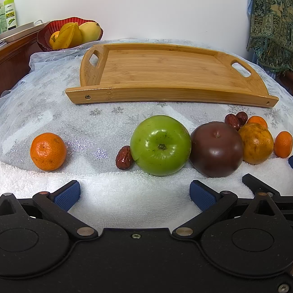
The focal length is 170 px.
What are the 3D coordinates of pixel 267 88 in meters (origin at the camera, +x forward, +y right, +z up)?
(0.344, 0.326, 0.151)

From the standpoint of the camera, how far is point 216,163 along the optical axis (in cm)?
15.4

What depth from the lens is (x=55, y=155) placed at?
152 mm

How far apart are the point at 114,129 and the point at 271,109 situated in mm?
307

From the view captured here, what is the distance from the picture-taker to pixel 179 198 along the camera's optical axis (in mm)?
149

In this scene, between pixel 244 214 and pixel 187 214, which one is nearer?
pixel 244 214

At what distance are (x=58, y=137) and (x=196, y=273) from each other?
0.17 metres

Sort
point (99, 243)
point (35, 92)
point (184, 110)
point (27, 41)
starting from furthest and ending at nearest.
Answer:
1. point (27, 41)
2. point (35, 92)
3. point (184, 110)
4. point (99, 243)

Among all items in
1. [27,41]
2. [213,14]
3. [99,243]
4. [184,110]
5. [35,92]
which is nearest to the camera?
[99,243]

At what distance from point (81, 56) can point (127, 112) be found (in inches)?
10.85

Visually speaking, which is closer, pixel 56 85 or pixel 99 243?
pixel 99 243

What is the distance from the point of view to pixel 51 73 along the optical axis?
31.4cm

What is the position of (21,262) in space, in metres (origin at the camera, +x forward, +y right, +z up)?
(0.033, -0.040, -0.039)

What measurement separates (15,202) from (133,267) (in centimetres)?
7.5

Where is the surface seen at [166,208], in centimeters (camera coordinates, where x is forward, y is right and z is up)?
(14.2, 1.8, -5.5)

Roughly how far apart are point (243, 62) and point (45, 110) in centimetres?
43.7

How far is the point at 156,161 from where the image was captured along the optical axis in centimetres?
14.2

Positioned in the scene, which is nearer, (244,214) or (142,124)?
(244,214)

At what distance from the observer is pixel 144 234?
0.06 m

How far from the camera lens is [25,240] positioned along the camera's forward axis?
0.145 ft

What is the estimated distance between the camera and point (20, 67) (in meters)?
0.35

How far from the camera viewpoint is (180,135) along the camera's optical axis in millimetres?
143

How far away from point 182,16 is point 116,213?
2.528ft
